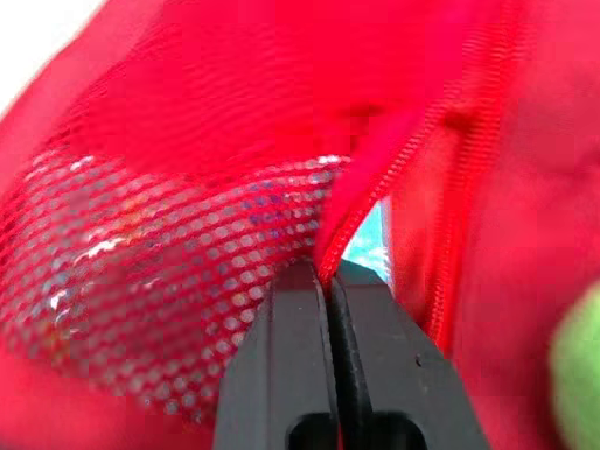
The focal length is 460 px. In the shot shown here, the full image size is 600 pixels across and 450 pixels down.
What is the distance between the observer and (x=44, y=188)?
104 millimetres

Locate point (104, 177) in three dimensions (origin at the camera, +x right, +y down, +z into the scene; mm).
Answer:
(-46, -11, 105)

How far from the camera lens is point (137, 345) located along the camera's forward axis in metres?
0.091

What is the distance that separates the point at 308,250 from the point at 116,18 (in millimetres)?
106

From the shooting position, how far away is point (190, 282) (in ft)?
0.311

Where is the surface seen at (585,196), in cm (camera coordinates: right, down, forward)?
(8.2, -0.8, 13.5)

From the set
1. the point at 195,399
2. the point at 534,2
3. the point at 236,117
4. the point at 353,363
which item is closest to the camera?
the point at 353,363

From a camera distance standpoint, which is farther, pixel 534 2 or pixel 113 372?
pixel 534 2

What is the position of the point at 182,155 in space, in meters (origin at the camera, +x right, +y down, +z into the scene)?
(-0.028, -0.016, 0.107)

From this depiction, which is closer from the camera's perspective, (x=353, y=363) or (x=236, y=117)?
(x=353, y=363)

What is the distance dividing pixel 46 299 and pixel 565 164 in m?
0.146

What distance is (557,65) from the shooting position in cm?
16.0

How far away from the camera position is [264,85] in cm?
11.7

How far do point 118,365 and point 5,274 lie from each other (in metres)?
0.037

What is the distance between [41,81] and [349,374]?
12.7cm

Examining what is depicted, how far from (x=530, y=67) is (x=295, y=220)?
0.109m

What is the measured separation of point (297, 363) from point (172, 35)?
10.8 cm

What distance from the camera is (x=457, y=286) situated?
0.112 meters

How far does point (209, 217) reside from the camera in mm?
99

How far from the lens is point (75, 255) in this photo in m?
0.098

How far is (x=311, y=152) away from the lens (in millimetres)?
107

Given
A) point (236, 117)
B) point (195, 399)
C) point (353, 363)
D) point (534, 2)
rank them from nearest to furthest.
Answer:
1. point (353, 363)
2. point (195, 399)
3. point (236, 117)
4. point (534, 2)

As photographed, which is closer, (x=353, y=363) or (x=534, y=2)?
(x=353, y=363)
